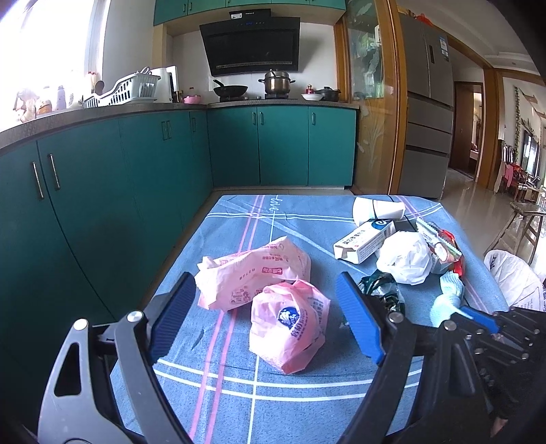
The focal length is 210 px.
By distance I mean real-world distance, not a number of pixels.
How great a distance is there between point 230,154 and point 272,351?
5.630ft

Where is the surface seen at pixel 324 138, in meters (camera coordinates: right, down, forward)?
(0.494, -0.678, 1.614)

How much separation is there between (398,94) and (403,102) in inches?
3.12

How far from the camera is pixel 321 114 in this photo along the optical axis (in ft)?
4.982

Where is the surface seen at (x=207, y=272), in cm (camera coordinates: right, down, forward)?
(-5.4, 5.0, 19.1)

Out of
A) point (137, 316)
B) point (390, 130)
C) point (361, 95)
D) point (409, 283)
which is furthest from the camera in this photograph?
point (361, 95)

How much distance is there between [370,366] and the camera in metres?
0.139

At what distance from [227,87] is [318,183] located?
1174mm

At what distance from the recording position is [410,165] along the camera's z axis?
1478 mm

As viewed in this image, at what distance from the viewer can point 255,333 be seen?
0.163 meters

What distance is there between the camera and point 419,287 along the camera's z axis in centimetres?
21.3

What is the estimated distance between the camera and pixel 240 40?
1.391 meters

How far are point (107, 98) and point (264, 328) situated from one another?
118.9 centimetres

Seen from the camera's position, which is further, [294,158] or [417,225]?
[294,158]

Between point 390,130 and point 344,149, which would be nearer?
point 390,130

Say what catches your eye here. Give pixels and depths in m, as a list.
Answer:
- small carton (365, 239): 0.274 m
- fridge (427, 113): 1.241 m
- paper cup (375, 210): 0.322 m

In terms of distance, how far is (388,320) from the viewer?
0.067 metres

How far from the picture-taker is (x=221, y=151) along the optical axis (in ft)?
5.533
